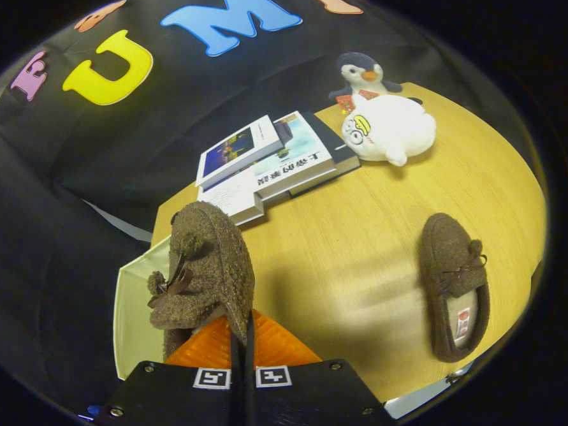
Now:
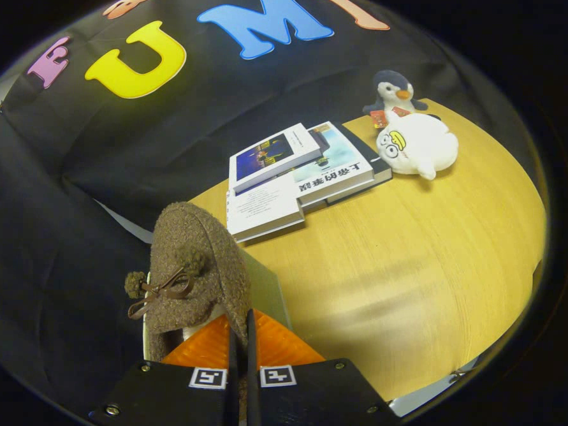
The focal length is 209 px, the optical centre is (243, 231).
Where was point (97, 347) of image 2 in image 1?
[92, 342]
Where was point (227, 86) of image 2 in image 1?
[196, 84]
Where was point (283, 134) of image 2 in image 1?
[249, 127]
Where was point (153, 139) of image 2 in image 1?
[132, 142]
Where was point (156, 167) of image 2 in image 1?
[138, 167]
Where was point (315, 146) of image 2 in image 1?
[275, 138]
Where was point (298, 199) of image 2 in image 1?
[256, 193]
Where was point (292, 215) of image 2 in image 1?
[249, 209]
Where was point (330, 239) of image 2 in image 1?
[290, 233]
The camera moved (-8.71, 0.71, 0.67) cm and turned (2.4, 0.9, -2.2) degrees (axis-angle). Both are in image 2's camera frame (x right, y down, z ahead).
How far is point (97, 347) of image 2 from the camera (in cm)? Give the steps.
Match in image 1: (92, 342)
Lens distortion: too large to triangulate
Estimated depth ≈ 54.9 cm
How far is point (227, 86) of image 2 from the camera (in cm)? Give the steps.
Match in image 1: (196, 84)
Lens distortion: too large to triangulate
Estimated depth ≈ 51.0 cm
